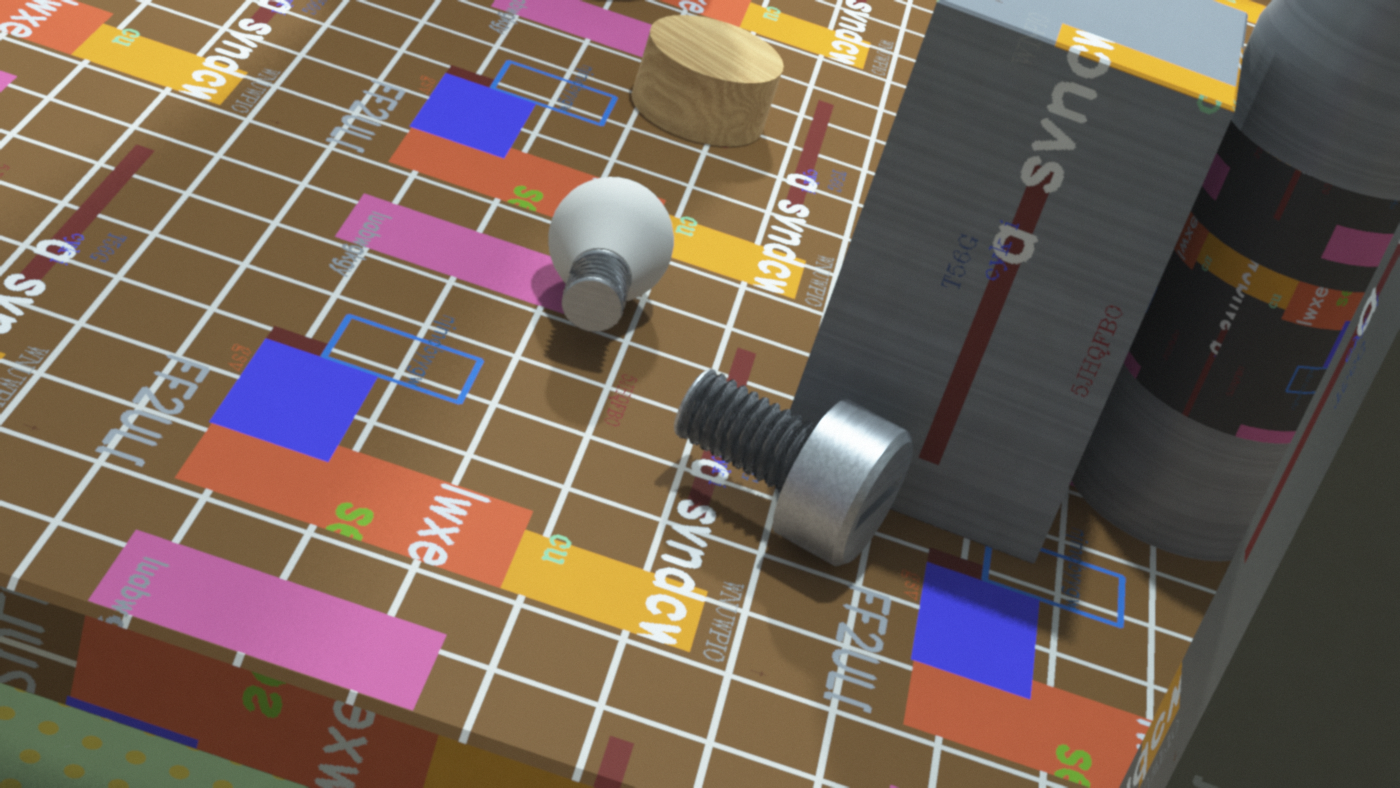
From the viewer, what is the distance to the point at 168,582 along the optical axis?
0.536 m

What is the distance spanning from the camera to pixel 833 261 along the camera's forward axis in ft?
2.445

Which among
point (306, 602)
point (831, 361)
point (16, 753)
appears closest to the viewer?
point (306, 602)

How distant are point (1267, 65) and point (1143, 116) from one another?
0.052 m

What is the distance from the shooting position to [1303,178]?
60.3 cm

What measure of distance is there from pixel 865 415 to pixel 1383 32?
154 millimetres

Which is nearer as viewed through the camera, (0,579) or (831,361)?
(0,579)

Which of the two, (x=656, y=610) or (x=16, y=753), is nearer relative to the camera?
(x=656, y=610)

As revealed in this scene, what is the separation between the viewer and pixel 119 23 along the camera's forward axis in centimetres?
74.4

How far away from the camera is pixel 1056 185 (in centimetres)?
58.6

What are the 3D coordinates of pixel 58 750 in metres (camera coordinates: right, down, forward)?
(-0.373, 0.207, 1.426)

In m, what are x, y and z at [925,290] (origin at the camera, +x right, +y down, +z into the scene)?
(0.056, -0.026, 0.607)

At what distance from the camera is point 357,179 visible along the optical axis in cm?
70.6

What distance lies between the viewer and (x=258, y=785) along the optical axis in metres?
1.448

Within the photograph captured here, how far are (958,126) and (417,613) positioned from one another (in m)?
0.172

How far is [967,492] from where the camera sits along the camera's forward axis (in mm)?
631

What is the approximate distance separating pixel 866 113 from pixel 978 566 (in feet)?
0.834
